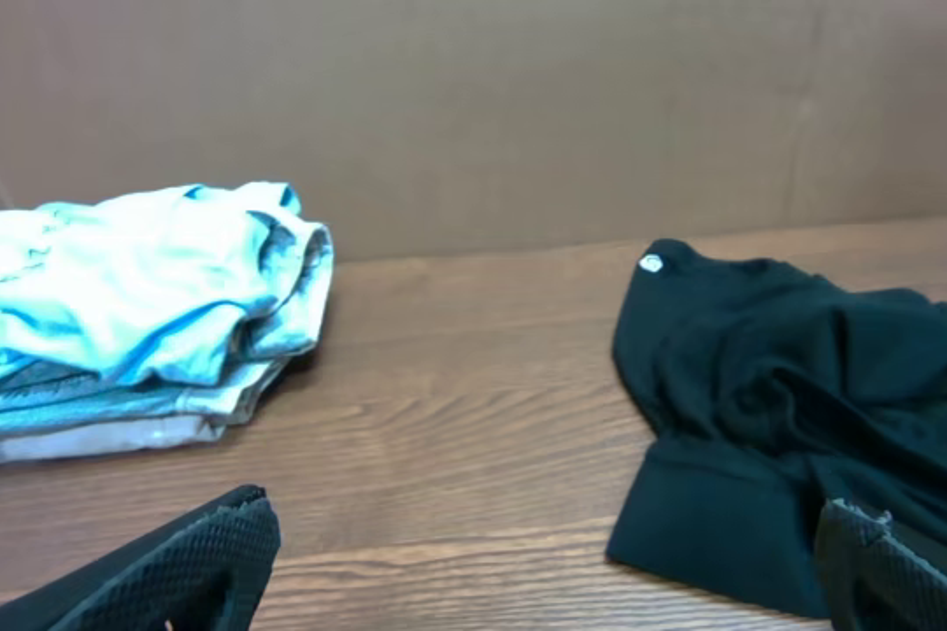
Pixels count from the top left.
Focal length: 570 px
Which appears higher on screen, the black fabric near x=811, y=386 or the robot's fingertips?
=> the black fabric near x=811, y=386
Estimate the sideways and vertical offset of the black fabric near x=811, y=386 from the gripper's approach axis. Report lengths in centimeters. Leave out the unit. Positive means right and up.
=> (14.6, -10.2)
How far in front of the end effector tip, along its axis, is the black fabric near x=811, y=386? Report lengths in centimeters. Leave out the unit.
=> 19.7
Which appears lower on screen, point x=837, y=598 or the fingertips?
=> point x=837, y=598
